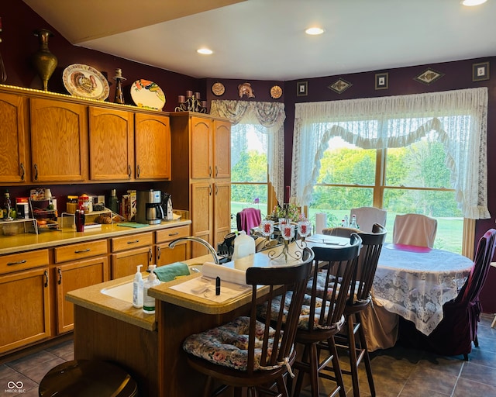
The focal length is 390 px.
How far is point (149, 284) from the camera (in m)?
1.770
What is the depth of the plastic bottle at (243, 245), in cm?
216.2
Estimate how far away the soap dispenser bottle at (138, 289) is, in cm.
182.8
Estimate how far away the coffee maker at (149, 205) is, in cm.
402.3
